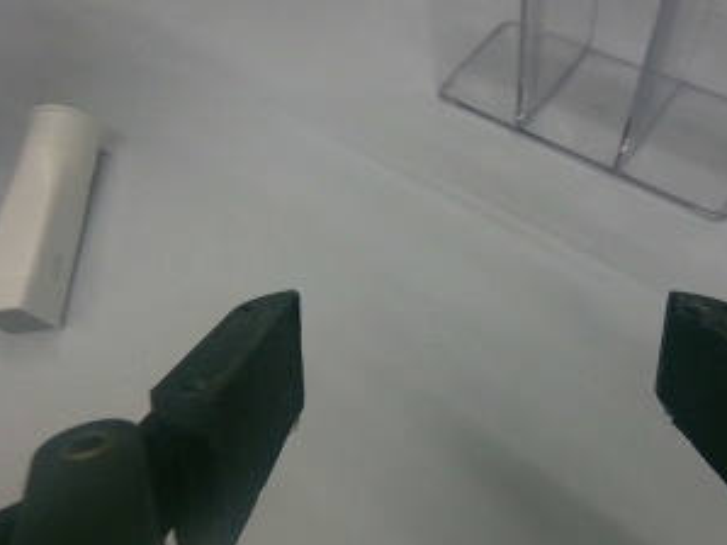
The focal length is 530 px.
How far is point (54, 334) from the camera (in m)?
0.187
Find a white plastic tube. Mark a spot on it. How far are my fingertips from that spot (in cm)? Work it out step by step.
Where the fingertips would meet: at (473, 322), depth ~ 11.2 cm
White plastic tube: at (18, 300), depth ~ 17.2 cm
Ahead = object depth - fingertip depth = 17.2 - 11.2 = 6.0 cm
Right of the fingertips ~ -14.5 cm
Down from the fingertips ~ -0.3 cm
Straight-line distance = sqrt(ahead**2 + right**2 + down**2) = sqrt(6.0**2 + (-14.5)**2 + (-0.3)**2) = 15.7 cm
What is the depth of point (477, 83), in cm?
21.9
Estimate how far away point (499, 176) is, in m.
0.199
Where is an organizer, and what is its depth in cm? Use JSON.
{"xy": [703, 57], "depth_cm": 15.9}
